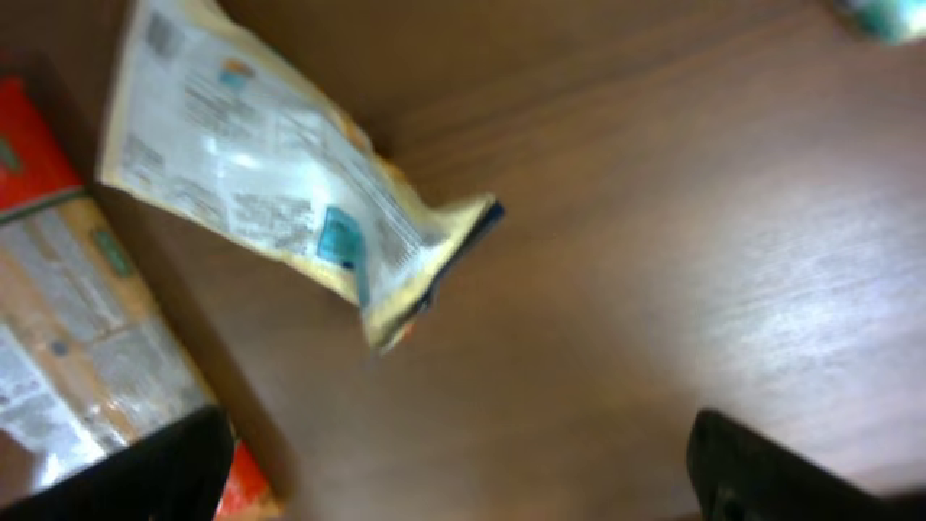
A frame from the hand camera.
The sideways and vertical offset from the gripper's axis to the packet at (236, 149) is 10.8cm to the left and 2.6cm up.
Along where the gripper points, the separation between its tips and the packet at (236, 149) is 15.3cm.
